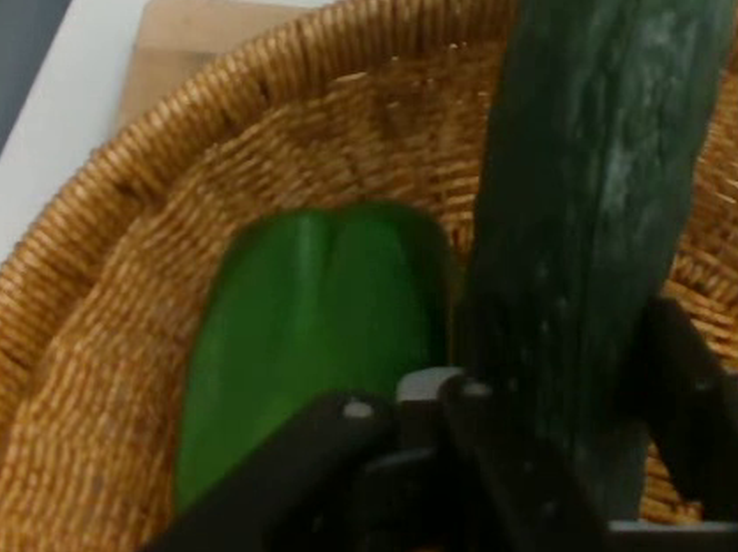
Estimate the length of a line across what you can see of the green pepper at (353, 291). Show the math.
Actual size ≈ 6.8 cm
Opposite edges: (186, 384), (447, 240)
Apparent size = √((447 − 186)² + (384 − 240)²) = 298 px
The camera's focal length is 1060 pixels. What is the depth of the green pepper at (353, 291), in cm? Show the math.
Depth = focal length × actual size ÷ apparent size = 1060 × 6.8 ÷ 298 = 24.2 cm
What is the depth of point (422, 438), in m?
0.135
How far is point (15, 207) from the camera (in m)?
0.335
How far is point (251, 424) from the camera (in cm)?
22.7
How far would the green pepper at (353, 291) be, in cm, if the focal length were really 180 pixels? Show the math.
Depth = focal length × actual size ÷ apparent size = 180 × 6.8 ÷ 298 = 4.1 cm
